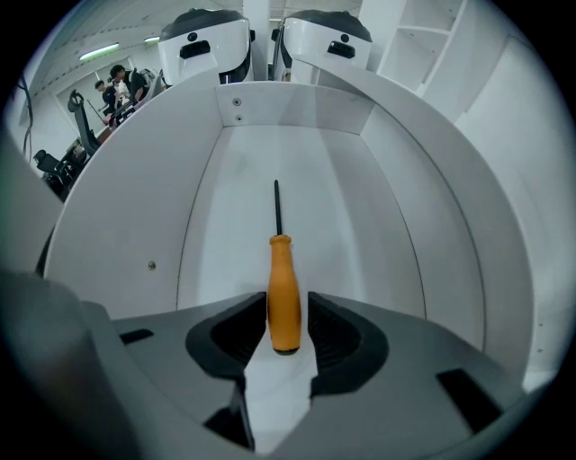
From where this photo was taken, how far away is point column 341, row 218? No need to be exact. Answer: 0.15 meters
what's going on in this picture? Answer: a gripper with black fingertips is around the orange handle of a screwdriver over a white surface with raised sides, with white equipment and a couple of people in the background.
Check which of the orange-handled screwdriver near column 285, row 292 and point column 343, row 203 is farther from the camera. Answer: point column 343, row 203
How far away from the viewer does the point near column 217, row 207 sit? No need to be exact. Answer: 0.15 meters
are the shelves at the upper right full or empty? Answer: the parts of the shelves in view look empty.
